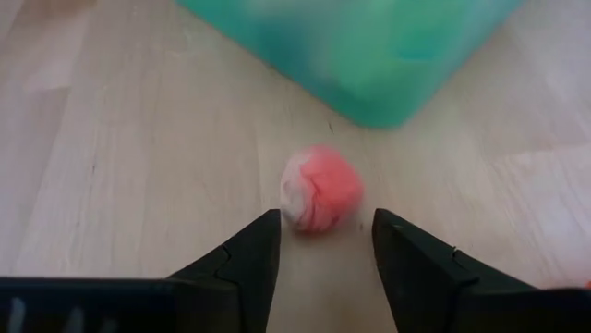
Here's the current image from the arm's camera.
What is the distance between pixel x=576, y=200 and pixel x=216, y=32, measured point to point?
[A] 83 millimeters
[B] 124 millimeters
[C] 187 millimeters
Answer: [C] 187 millimeters
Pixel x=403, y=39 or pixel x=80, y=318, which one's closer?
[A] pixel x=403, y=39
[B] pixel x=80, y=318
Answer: [B] pixel x=80, y=318
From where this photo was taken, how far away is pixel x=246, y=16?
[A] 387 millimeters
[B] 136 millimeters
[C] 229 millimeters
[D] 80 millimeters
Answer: [B] 136 millimeters
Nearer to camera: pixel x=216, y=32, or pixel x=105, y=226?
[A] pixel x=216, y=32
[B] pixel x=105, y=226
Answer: [B] pixel x=105, y=226
